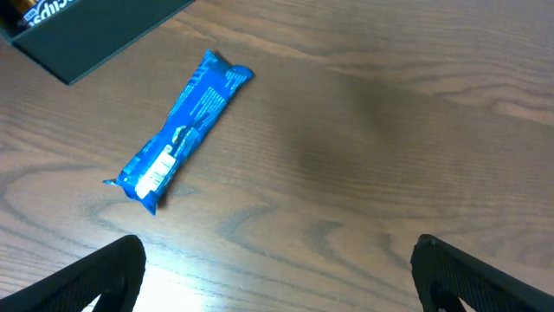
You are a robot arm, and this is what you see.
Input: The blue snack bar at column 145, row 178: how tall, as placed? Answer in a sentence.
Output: The blue snack bar at column 145, row 178 stands 0.047 m high.
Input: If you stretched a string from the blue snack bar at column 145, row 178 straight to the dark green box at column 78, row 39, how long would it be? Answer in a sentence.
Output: The segment joining the blue snack bar at column 145, row 178 and the dark green box at column 78, row 39 has a length of 0.158 m.
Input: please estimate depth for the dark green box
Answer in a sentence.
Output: The distance between the lens and the dark green box is 0.281 m.
